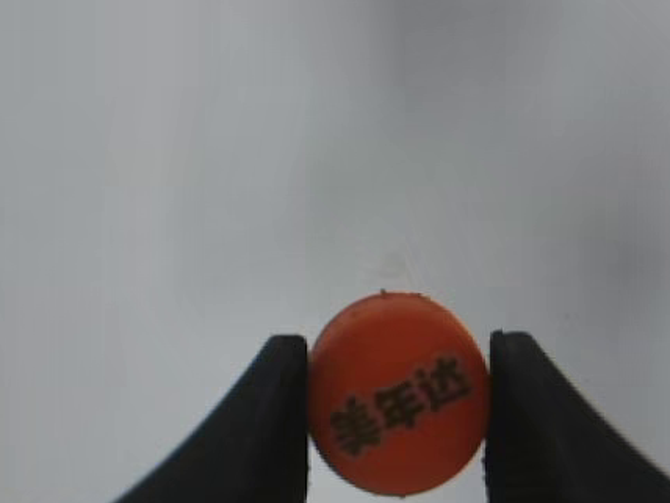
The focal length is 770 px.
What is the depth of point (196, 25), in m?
0.21
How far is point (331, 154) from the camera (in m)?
0.21
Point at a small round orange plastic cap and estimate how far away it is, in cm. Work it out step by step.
Location: (396, 372)
Opposite edges: (399, 293), (399, 494)
Apparent size = 494 − 293 = 201 px
True size ≈ 3.0 cm
Depth = focal length × true size / apparent size = 770 × 3.0 / 201 = 11.5 cm
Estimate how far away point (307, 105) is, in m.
0.21
